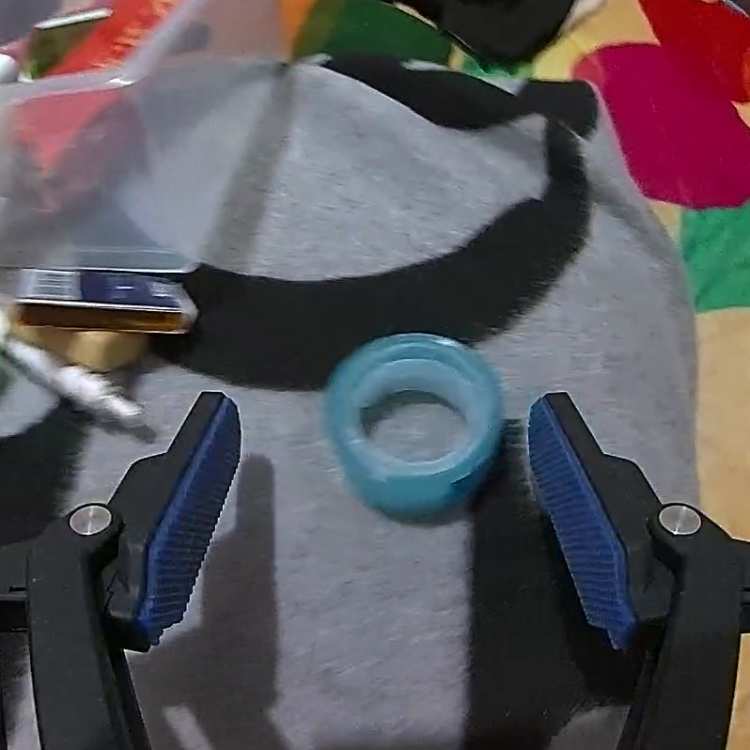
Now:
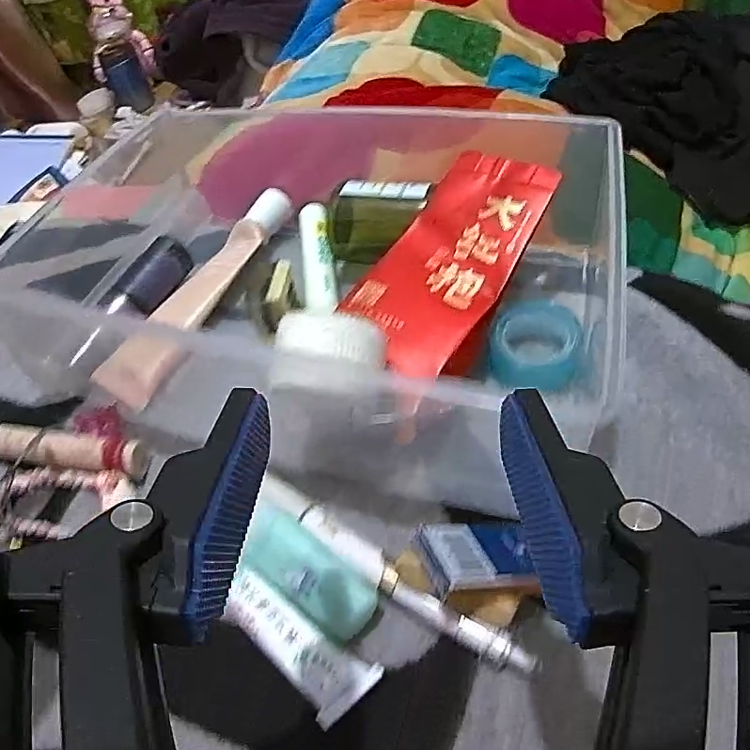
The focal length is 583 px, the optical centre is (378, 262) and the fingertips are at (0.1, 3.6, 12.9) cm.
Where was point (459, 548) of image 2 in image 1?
[49, 280]
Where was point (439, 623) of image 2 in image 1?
[43, 374]
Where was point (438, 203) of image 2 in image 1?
[111, 15]
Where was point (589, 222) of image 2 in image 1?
[267, 19]
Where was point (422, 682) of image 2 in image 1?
[35, 449]
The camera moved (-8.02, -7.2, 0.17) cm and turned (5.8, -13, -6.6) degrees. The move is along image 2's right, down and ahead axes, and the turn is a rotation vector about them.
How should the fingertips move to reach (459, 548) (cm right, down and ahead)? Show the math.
Match in image 1: (49, 280)
Lens distortion: too large to triangulate
Depth ≈ 15.4 cm
Right of the camera ≈ 2.3 cm
Down from the camera ≈ 8.3 cm
Offset = (right, down, depth) - fingertips = (2.3, 8.3, 15.4) - (0.1, 3.6, 12.9) = (2.2, 4.7, 2.5) cm
Would closing now pinch that exact spot? no
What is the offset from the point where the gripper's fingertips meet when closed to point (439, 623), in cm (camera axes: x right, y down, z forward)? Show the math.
Match in image 1: (43, 374)
Lens distortion: too large to triangulate
Depth ≈ 15.1 cm
Right of the camera ≈ 1.8 cm
Down from the camera ≈ 10.9 cm
Offset = (right, down, depth) - fingertips = (1.8, 10.9, 15.1) - (0.1, 3.6, 12.9) = (1.7, 7.3, 2.2) cm
Would closing now pinch that exact spot? no
